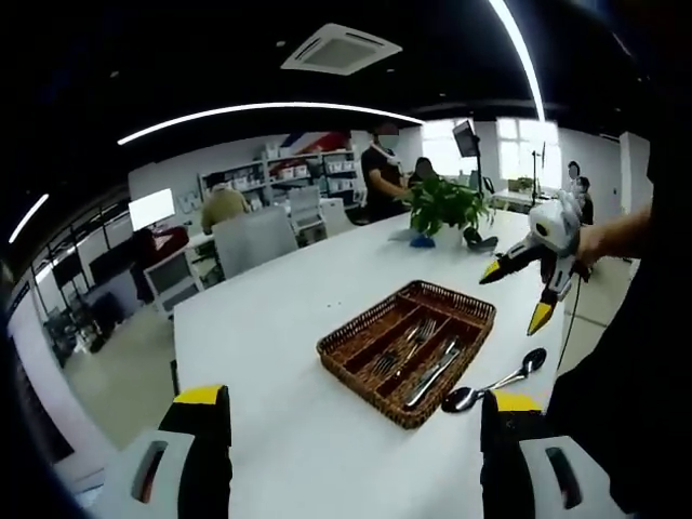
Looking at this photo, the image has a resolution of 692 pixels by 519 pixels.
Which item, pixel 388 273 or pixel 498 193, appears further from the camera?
pixel 498 193

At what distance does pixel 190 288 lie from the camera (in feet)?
4.950

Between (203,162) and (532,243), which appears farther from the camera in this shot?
(203,162)

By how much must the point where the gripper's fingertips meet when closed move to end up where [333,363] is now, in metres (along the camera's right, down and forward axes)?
(-0.046, 0.102, 0.277)

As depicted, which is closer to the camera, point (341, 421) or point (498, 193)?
point (341, 421)

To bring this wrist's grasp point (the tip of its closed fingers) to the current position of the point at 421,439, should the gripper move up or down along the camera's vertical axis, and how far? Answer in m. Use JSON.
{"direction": "down", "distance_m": 0.195}

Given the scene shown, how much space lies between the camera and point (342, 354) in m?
0.476

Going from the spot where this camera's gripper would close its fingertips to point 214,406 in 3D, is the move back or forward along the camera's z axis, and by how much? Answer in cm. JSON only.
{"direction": "back", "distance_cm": 5.4}

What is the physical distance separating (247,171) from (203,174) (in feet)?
3.357

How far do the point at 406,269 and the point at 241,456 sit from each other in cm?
74.2

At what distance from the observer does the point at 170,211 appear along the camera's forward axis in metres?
1.956

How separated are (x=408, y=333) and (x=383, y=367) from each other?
11.3cm

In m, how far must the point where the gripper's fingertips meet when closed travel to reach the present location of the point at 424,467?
0.264

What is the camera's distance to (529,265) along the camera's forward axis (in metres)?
0.726

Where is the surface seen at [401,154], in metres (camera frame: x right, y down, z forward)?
(1.206, -3.653, 5.767)

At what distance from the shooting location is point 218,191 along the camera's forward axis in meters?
1.803

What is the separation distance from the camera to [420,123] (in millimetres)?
4916

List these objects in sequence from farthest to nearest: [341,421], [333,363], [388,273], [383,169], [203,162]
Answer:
[203,162] → [383,169] → [388,273] → [333,363] → [341,421]

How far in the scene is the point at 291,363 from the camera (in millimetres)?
468

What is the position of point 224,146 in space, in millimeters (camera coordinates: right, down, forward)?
(-3015, -3003, 3777)

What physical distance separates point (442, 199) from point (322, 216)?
2.362m

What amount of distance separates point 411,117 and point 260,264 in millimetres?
5414

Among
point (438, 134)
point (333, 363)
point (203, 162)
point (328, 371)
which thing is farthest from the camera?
point (438, 134)

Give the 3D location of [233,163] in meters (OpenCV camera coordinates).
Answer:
(-2.837, -2.631, 4.053)

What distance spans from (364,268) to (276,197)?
15.726 ft

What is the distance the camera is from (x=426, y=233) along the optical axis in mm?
913

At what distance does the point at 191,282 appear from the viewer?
1516mm
